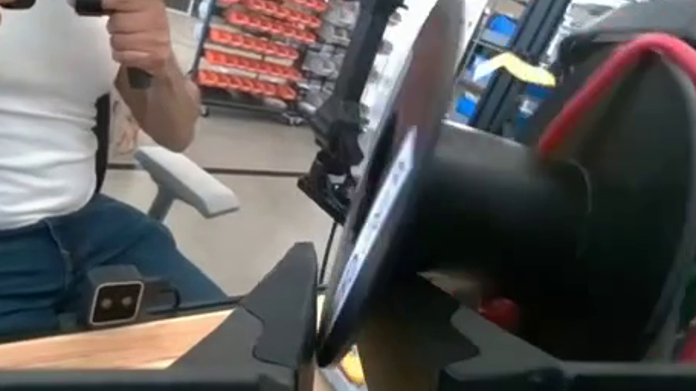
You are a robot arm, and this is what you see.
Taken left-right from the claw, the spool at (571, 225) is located 5 cm to the right.
